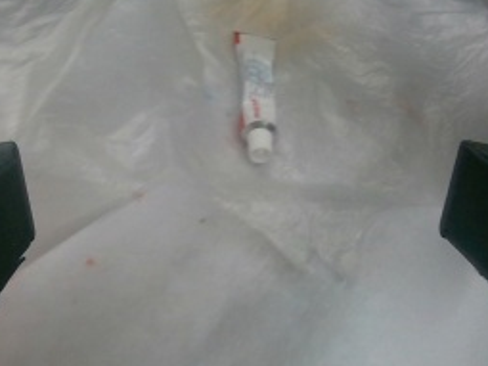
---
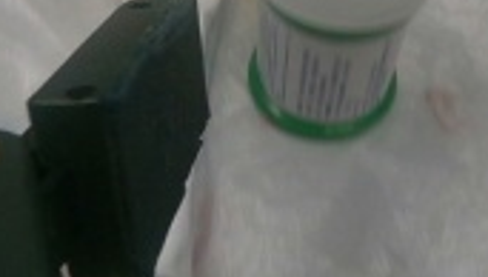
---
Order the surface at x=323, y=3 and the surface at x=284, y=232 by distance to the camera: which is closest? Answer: The surface at x=323, y=3.
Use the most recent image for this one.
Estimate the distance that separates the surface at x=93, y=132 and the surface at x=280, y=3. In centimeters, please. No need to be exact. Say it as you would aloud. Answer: Six centimetres.
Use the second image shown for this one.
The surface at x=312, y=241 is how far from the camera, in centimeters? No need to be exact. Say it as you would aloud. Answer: Fourteen centimetres.
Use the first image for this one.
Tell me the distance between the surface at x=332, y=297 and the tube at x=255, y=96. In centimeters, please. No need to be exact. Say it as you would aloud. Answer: Thirteen centimetres.
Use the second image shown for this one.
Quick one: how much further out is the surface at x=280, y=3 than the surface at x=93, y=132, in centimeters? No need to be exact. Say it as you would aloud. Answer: Four centimetres.
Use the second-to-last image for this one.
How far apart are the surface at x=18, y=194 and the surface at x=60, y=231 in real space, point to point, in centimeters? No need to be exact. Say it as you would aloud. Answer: Thirteen centimetres.
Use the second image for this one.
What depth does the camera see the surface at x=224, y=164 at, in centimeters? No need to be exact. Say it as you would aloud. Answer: Fifteen centimetres.
